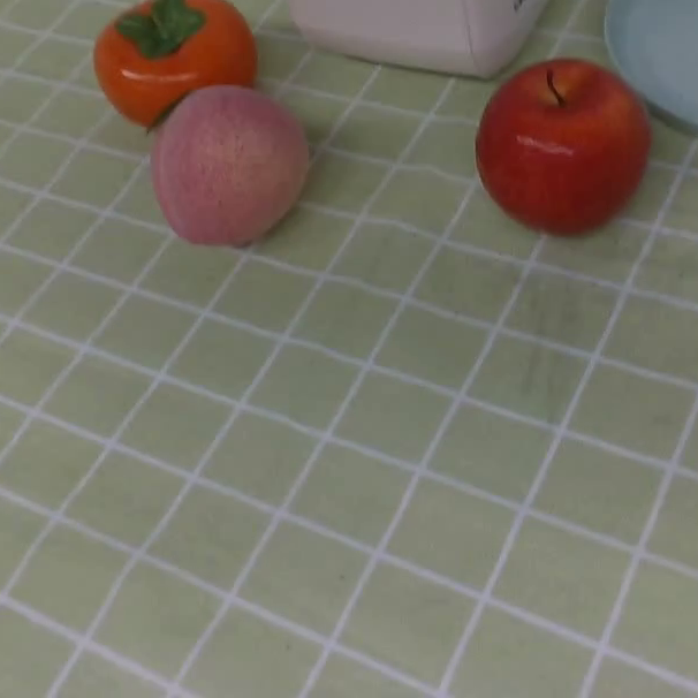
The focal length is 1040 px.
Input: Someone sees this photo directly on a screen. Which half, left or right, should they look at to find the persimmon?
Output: left
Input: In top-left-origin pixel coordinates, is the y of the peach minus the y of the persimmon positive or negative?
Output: positive
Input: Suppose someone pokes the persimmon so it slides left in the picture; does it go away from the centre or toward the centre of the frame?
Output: away from the centre
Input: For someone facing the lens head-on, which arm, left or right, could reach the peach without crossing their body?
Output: right
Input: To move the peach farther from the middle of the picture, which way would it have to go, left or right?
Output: left
